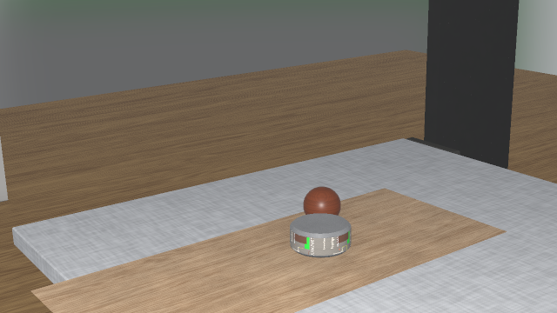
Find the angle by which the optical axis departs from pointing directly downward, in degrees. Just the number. 73
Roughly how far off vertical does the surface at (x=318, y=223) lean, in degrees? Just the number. 90
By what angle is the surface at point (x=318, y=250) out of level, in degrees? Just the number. 90
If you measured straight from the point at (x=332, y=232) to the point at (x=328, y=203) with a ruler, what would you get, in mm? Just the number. 100
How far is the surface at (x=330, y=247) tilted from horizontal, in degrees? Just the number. 90
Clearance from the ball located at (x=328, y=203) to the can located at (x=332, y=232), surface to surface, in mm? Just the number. 18
